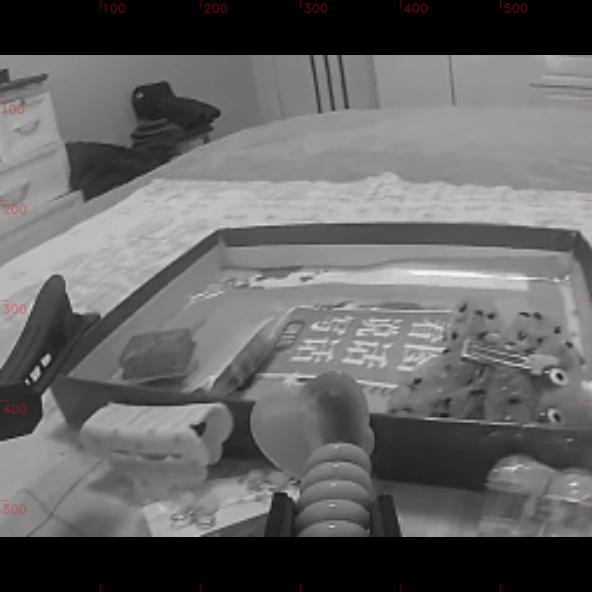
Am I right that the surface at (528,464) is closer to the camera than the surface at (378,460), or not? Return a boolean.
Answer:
True
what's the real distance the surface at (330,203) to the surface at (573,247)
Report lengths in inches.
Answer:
12.4
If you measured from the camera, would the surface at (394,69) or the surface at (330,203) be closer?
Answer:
surface at (330,203)
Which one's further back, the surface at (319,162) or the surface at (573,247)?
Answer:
surface at (319,162)
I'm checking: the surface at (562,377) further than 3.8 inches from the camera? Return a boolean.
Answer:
True
